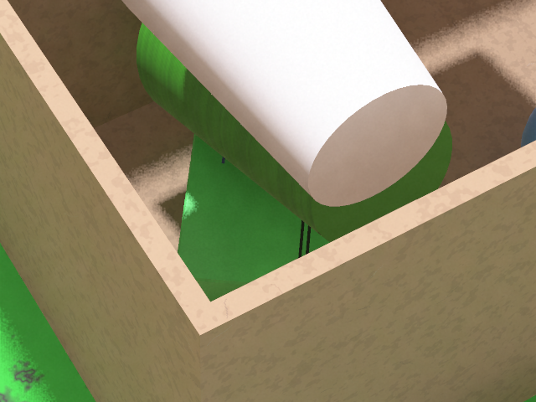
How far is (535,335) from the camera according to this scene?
545mm

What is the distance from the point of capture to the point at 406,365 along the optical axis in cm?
50.2

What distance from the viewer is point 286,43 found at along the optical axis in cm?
46.5

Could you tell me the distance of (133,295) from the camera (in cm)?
45.7

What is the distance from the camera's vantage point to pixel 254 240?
594 millimetres

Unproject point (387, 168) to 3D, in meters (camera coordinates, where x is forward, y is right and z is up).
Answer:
(0.486, 0.037, 0.010)

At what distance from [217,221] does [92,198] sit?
0.494 feet

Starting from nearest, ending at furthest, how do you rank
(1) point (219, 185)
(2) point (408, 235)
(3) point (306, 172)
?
1. (2) point (408, 235)
2. (3) point (306, 172)
3. (1) point (219, 185)

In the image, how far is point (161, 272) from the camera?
16.53 inches

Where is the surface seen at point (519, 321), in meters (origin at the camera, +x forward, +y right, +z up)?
(0.527, 0.084, -0.040)

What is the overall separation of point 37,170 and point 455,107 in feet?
0.744

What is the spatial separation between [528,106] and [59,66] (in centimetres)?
20.0

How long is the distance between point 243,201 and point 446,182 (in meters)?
0.093

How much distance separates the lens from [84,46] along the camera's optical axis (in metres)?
0.613

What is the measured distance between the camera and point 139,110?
66.2cm

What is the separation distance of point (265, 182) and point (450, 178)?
12.5 cm

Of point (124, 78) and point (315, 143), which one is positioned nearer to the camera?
point (315, 143)

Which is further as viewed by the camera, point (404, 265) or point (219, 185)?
point (219, 185)

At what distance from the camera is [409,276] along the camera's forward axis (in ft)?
1.485

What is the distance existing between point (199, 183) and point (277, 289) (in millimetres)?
195

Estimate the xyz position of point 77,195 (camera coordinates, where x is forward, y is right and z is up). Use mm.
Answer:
(467, -56, 2)

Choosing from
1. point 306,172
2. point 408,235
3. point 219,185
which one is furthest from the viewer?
point 219,185
